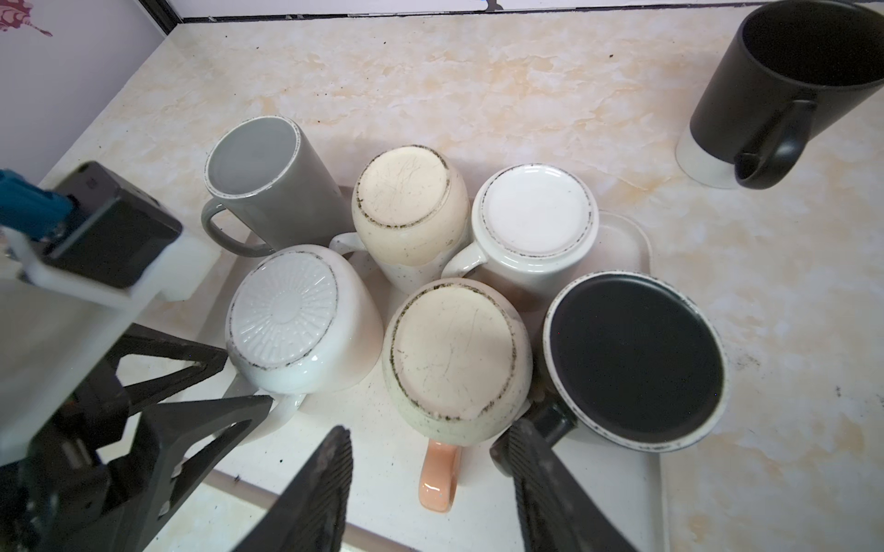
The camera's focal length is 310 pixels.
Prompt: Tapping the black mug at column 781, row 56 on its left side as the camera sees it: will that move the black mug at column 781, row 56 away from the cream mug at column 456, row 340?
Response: yes

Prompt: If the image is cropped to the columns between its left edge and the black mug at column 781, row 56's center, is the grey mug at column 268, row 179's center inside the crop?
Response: yes

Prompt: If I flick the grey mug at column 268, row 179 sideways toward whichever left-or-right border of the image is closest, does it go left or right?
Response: left

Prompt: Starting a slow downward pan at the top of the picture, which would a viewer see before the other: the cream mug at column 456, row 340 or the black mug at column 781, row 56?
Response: the black mug

